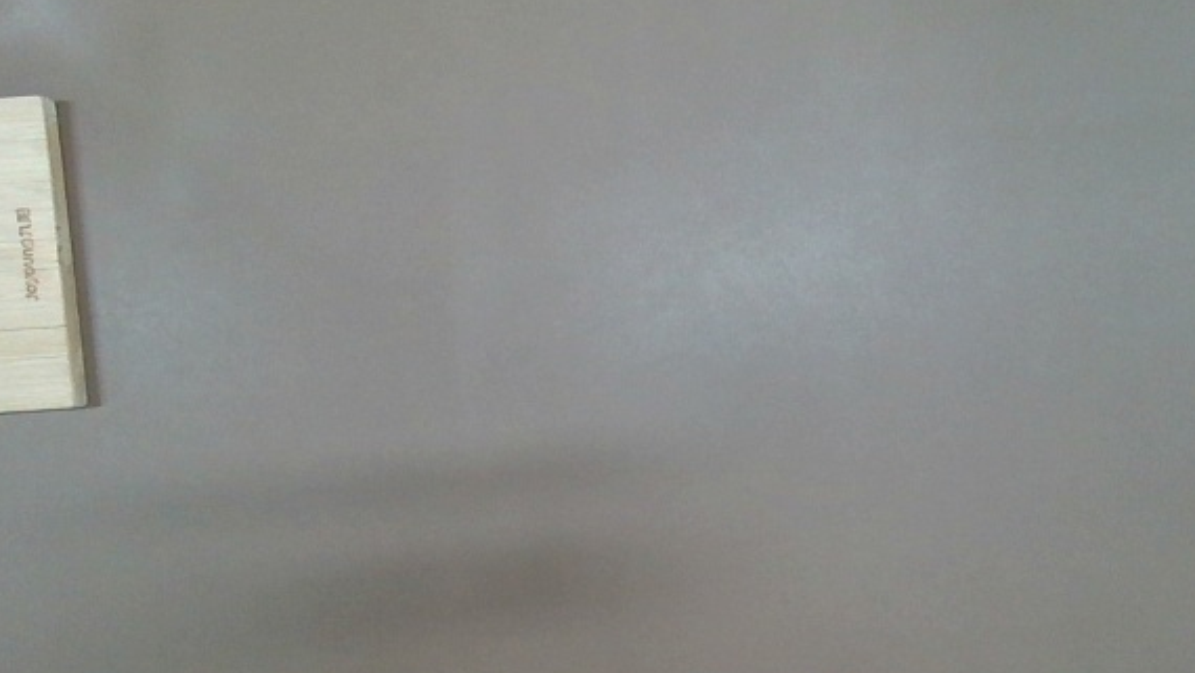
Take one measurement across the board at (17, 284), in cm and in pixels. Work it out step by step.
Real size: about 23.5 cm
Opposite edges: (17, 99), (17, 409)
Size in the image = 409 - 99 = 310 px
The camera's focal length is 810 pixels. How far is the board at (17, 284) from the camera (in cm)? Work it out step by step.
Distance from the camera = focal length * real size / size in the image = 810 * 23.5 / 310 = 61.4 cm
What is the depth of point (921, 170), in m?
0.613
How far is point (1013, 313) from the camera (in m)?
0.619
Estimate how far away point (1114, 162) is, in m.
0.610
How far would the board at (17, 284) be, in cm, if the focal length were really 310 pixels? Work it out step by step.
Distance from the camera = focal length * real size / size in the image = 310 * 23.5 / 310 = 23.5 cm
